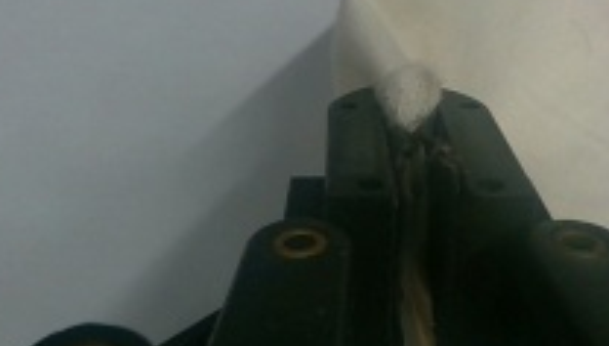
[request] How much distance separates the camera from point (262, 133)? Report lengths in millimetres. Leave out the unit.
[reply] 155
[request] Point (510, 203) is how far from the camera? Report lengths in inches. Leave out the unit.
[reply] 3.0
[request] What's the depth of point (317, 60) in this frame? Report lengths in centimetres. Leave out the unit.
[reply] 16.4
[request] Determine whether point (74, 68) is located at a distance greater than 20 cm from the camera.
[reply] No
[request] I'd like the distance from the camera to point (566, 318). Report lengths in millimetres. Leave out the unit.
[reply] 62
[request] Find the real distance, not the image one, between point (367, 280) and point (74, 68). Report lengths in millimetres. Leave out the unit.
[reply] 114
